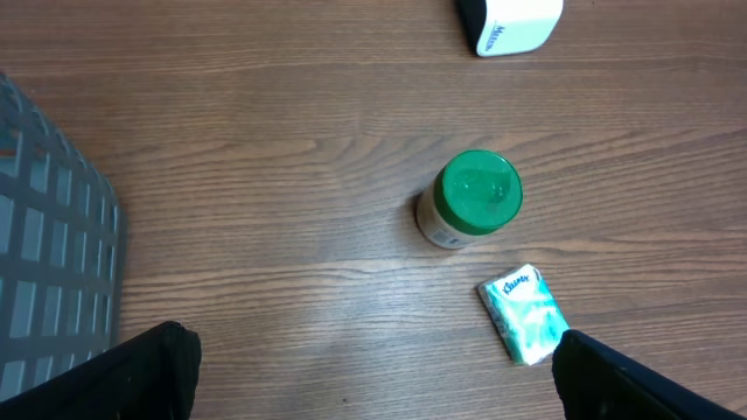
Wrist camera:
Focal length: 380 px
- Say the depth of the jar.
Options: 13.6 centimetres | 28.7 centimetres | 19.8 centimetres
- 28.7 centimetres
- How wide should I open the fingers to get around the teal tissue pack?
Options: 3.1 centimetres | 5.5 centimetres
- 5.5 centimetres
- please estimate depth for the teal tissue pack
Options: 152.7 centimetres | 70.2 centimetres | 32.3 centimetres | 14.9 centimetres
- 32.3 centimetres
